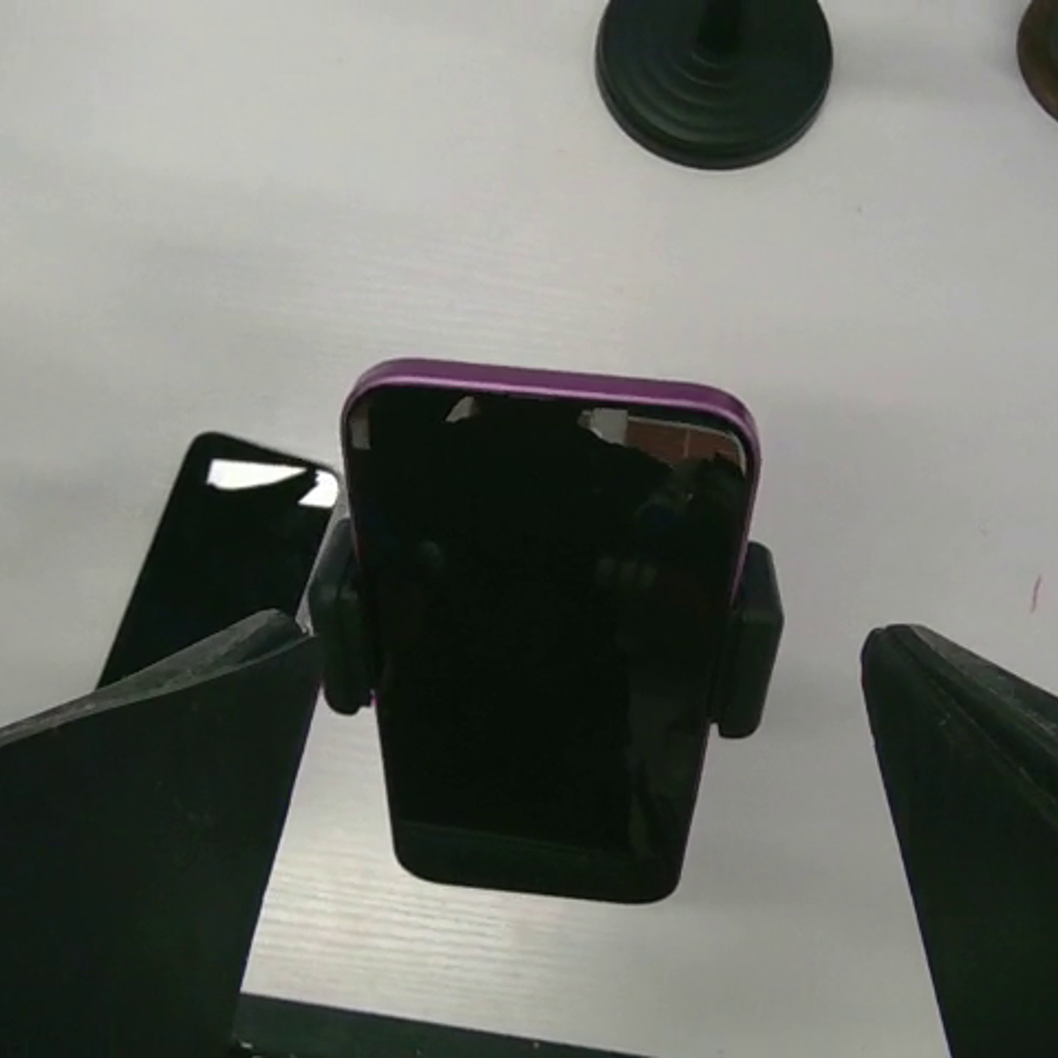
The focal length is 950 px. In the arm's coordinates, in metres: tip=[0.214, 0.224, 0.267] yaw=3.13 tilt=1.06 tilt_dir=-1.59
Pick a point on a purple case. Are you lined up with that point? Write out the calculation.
Purple case: at (633, 395)
Where the gripper would land if lowered vertically: (586, 651)
Offset right in the image ≈ 0.008 m
Offset up in the image ≈ 0.039 m
Image right, in the arm's axes = (cos(yaw), sin(yaw)) = (cos(3.13), sin(3.13)) = (-1.000, 0.012)
Image up, in the arm's axes = (-sin(yaw), cos(yaw)) = (-0.012, -1.000)
Move = offset right × image right + offset up × image up = 0.008 × (-1.000, 0.012) + 0.039 × (-0.012, -1.000) = (-0.008, -0.039) m
New position = tip + move = (0.214, 0.224) + (-0.008, -0.039) = (0.206, 0.185) m
Length of the move = √((-0.008)² + (-0.039)²) = 0.040 m
Lined up (within 0.02 m)? 0.040 ≥ 0.02, so no
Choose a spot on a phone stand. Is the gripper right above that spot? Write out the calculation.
Phone stand: at (710, 65)
Where the gripper would land if lowered vertically: (586, 651)
Offset right in the image ≈ 0.056 m
Offset up in the image ≈ 0.280 m
Image right, in the arm's axes = (cos(yaw), sin(yaw)) = (cos(3.13), sin(3.13)) = (-1.000, 0.012)
Image up, in the arm's axes = (-sin(yaw), cos(yaw)) = (-0.012, -1.000)
Move = offset right × image right + offset up × image up = 0.056 × (-1.000, 0.012) + 0.280 × (-0.012, -1.000) = (-0.059, -0.279) m
New position = tip + move = (0.214, 0.224) + (-0.059, -0.279) = (0.155, -0.055) m
Length of the move = √((-0.059)² + (-0.279)²) = 0.285 m
Lined up (within 0.02 m)? 0.285 ≥ 0.02, so no
